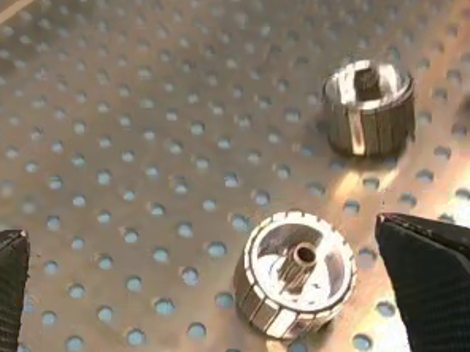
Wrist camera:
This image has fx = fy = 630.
### If I pad the canvas so the grey perforated steel tray at pixel (102, 89) ends up centred, which side needs the extra padding, left or right?
left

### To drag the metal roller toward the middle of the image, which side of it do you hold, left or right?
left

